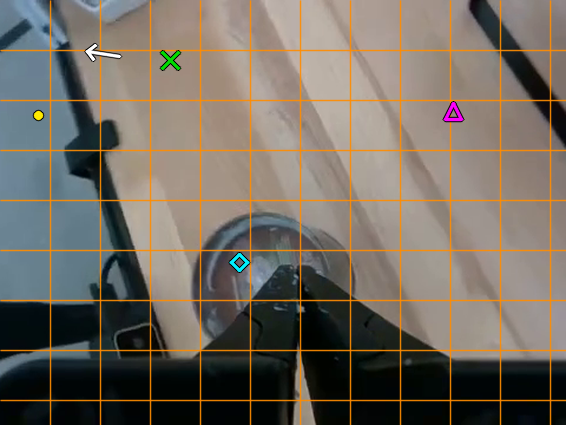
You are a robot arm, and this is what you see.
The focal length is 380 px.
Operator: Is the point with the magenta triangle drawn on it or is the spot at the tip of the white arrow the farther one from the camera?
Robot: the spot at the tip of the white arrow
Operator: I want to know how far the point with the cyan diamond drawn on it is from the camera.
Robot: roughly 20.9 cm
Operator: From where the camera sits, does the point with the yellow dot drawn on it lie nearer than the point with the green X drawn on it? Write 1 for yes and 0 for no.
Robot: 0
